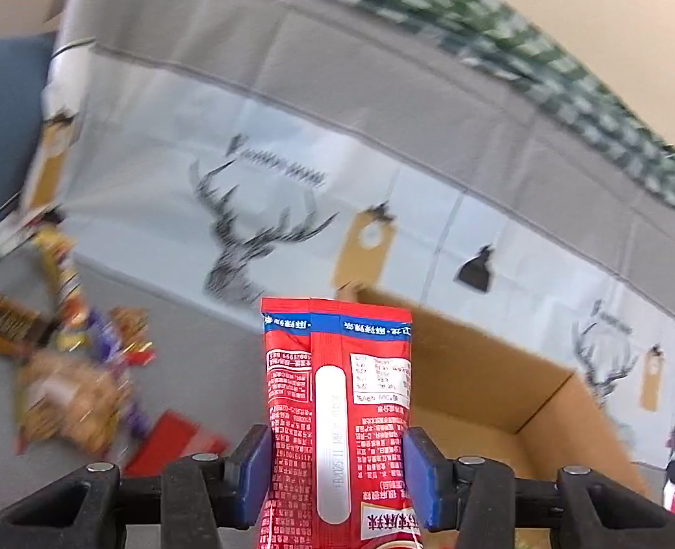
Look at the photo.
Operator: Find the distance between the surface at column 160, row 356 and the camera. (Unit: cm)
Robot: I'd say 40.0 cm.
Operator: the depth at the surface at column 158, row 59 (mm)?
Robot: 526 mm or so.
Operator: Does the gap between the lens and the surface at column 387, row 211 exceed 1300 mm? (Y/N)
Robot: N
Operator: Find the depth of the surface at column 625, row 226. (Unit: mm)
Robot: About 733 mm.
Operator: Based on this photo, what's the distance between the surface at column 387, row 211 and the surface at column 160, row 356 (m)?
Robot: It comes to 0.361 m.
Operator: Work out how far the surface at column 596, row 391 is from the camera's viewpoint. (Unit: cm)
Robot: 71.1 cm.
